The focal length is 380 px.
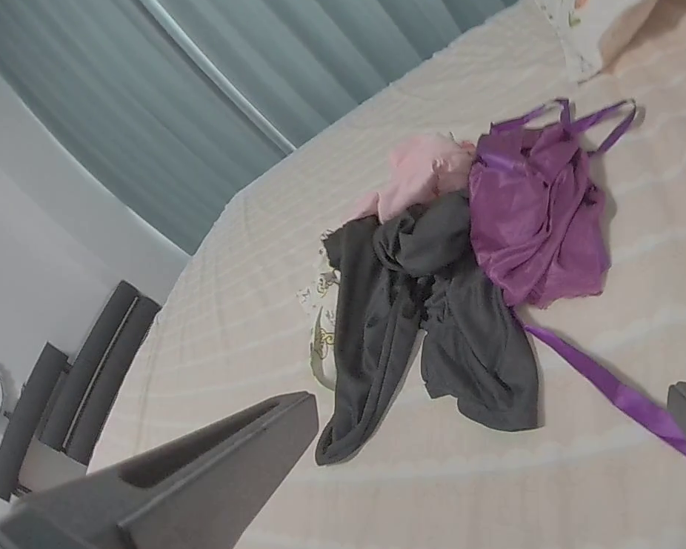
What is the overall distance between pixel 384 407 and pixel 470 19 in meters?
1.46

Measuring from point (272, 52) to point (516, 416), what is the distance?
1.80m

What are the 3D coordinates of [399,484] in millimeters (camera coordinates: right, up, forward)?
(42, -197, 347)

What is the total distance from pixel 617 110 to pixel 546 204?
0.21 m

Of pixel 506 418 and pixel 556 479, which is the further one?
pixel 506 418

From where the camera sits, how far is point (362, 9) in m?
1.34

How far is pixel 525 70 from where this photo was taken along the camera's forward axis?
1.966 feet

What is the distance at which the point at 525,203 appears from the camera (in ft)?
1.01

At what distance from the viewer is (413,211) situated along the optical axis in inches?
17.04

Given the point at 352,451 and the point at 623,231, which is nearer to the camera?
the point at 623,231

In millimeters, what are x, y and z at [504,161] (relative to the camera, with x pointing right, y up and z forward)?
(152, 109, 337)

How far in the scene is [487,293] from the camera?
367 mm

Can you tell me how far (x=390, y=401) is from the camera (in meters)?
0.42

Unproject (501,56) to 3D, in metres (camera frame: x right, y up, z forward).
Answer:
(0.330, 0.487, 0.717)

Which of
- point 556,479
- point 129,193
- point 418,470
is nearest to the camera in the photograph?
point 556,479

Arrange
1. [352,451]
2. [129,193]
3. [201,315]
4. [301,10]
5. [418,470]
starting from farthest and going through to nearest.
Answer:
[129,193]
[301,10]
[201,315]
[352,451]
[418,470]

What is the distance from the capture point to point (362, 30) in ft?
4.63

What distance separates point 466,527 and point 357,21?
1.65 meters

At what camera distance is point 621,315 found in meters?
0.26

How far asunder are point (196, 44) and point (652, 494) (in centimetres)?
214.8

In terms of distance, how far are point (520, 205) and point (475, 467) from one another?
9.12 inches

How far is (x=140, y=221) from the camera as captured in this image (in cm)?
294.0

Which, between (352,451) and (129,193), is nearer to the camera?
(352,451)
